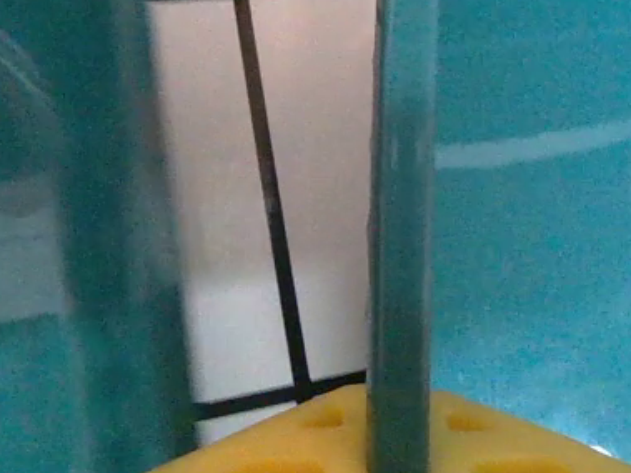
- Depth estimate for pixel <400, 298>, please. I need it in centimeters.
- 6.6 cm
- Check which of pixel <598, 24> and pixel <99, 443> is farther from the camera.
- pixel <598, 24>
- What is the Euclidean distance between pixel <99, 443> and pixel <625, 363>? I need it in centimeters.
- 12.4 cm
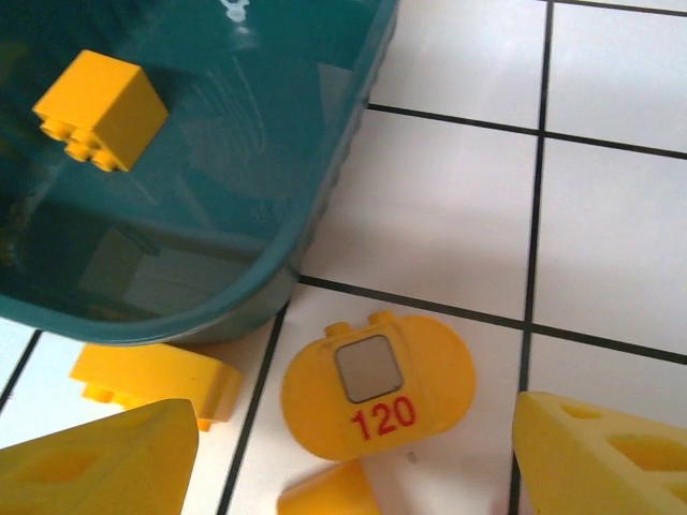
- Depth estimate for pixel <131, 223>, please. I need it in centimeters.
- 19.5 cm
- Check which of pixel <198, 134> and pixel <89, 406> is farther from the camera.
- pixel <198, 134>
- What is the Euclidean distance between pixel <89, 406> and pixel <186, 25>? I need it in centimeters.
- 20.9 cm
